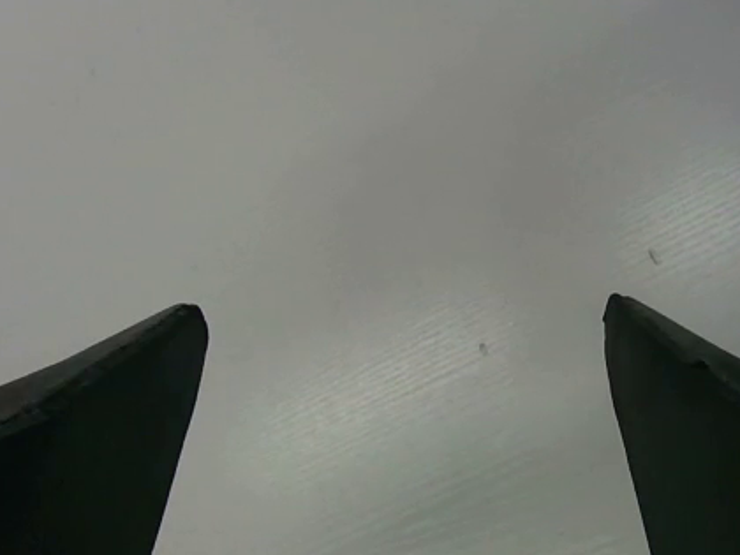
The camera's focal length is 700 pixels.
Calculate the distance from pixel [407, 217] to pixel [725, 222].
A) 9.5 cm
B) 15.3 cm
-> B) 15.3 cm
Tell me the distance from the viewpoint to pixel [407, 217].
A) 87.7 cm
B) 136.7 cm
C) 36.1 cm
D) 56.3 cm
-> C) 36.1 cm
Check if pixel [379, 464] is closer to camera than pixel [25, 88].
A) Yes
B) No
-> A) Yes
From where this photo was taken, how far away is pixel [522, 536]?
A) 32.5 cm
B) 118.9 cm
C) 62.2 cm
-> A) 32.5 cm
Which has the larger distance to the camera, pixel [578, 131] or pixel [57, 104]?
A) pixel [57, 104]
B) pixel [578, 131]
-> A) pixel [57, 104]
